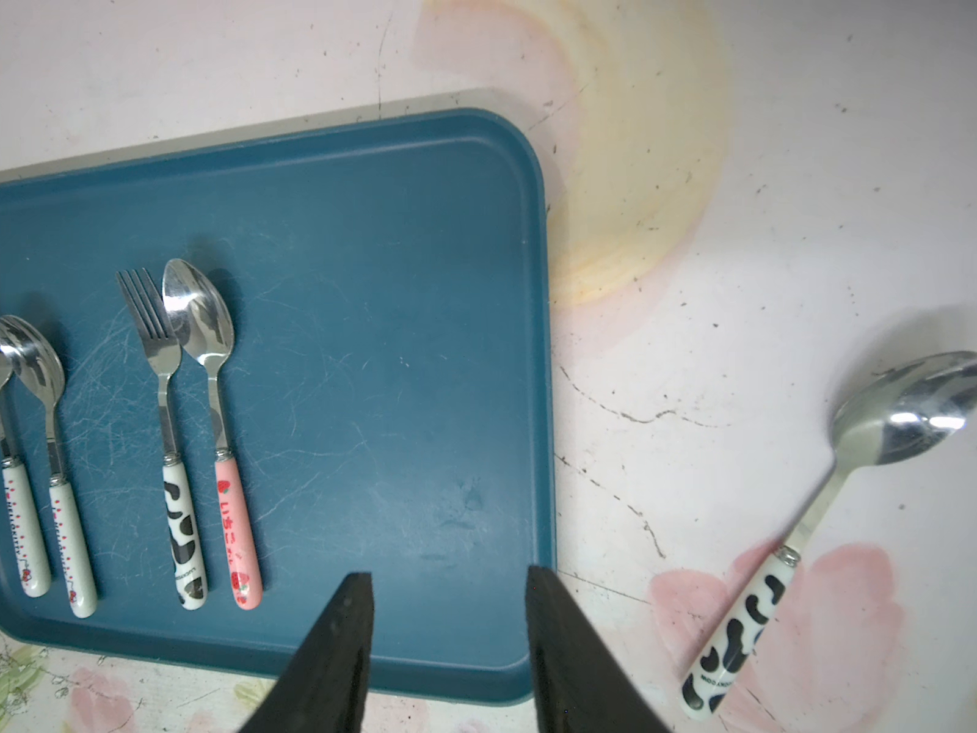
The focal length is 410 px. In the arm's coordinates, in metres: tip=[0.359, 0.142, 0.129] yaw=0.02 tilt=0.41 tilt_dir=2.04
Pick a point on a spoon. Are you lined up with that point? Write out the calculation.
Spoon: pixel (902, 413)
Spot straight below the gripper: (488, 448)
Error right in the image ≈ 0.158 m
Error up in the image ≈ 0.026 m
Image right, in the arm's axes = (cos(yaw), sin(yaw)) = (cos(0.02), sin(0.02)) = (1.000, 0.020)
Image up, in the arm's axes = (-sin(yaw), cos(yaw)) = (-0.020, 1.000)
Move = error right × image right + error up × image up = 0.158 × (1.000, 0.020) + 0.026 × (-0.020, 1.000) = (0.157, 0.029) m
Target = tip + move = (0.359, 0.142) + (0.157, 0.029) = (0.516, 0.171) m
Length of the move = √(0.157² + 0.029²) = 0.160 m
Lined up (within 0.02 m)? 0.160 ≥ 0.02, so no
